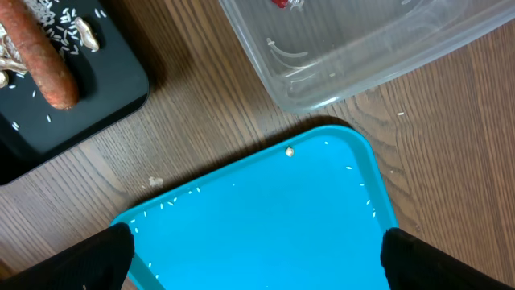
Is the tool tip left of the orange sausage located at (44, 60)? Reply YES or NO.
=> NO
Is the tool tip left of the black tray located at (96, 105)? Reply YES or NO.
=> NO
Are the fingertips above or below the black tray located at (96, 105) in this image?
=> below
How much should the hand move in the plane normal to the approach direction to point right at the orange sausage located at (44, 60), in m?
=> left by 0.176 m, up by 0.042 m
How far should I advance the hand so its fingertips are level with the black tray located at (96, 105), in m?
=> 0.169 m
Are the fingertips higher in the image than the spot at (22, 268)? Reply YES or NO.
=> YES
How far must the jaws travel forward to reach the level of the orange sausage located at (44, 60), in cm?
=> 15.1 cm
